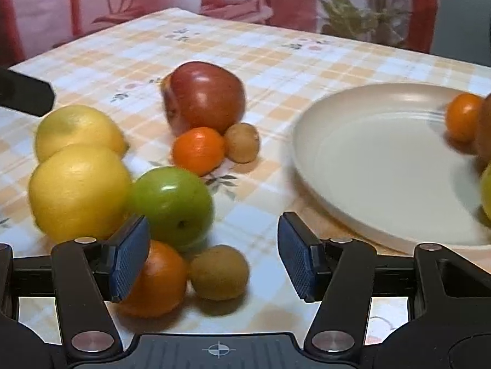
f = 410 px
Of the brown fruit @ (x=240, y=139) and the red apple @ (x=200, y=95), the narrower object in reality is the brown fruit.
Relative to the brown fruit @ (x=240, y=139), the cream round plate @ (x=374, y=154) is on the right in the image.
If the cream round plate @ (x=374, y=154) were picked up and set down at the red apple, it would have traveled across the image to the left.
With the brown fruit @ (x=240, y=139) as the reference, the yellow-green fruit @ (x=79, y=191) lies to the left in the picture.
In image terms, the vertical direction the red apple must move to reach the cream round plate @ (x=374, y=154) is down.
